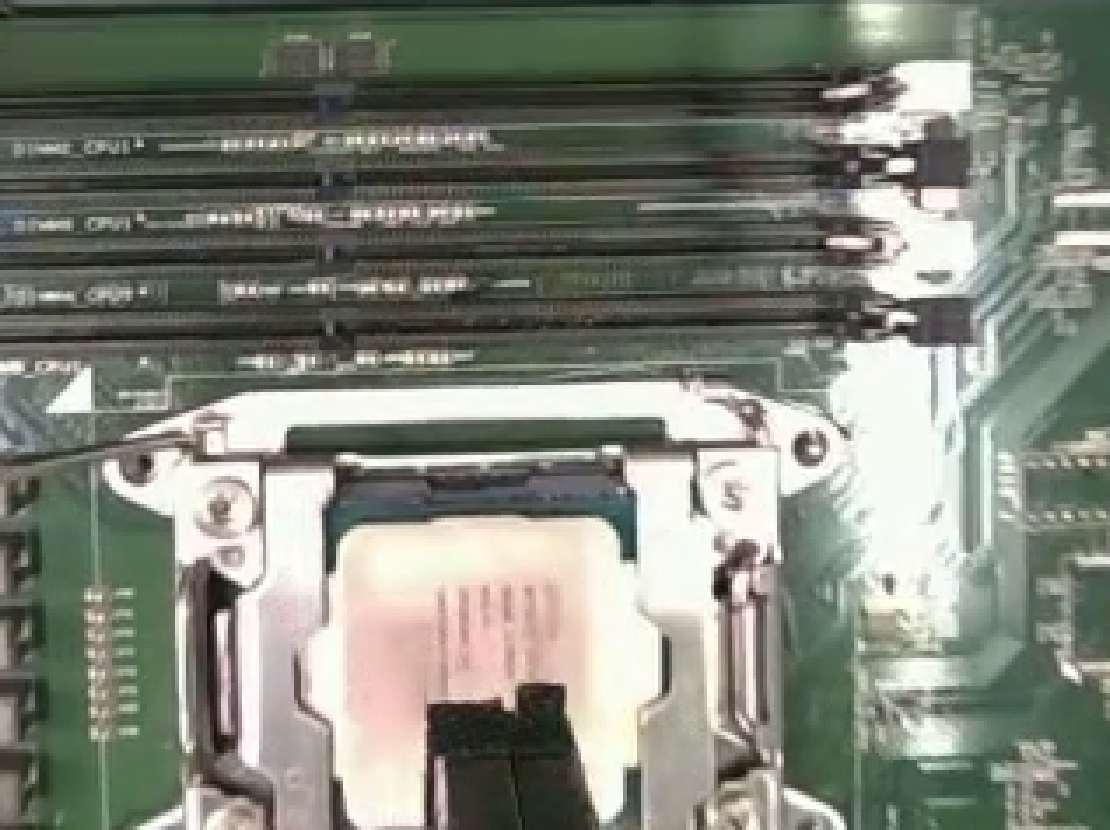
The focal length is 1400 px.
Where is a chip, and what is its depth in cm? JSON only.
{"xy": [446, 607], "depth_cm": 18.7}
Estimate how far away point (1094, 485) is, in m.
0.20
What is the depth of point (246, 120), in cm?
19.1
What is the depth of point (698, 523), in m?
0.19
